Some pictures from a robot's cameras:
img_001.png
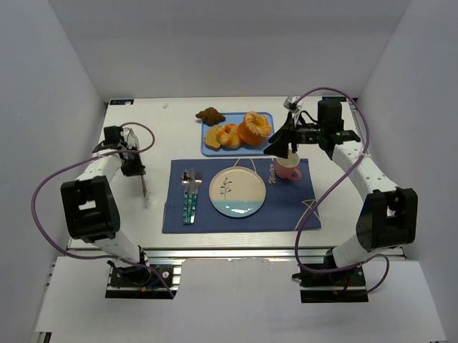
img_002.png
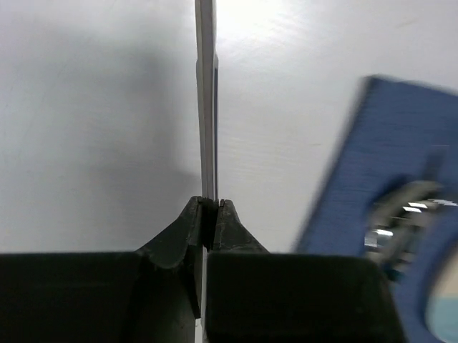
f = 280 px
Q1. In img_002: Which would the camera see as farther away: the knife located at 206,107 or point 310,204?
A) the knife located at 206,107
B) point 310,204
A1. B

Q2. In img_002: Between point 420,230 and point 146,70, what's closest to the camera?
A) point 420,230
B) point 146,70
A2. B

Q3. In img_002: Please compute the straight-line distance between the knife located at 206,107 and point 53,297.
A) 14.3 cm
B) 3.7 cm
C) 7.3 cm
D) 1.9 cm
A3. A

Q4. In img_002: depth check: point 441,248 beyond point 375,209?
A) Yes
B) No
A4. A

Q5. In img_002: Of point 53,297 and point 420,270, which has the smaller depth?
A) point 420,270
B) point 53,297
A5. B

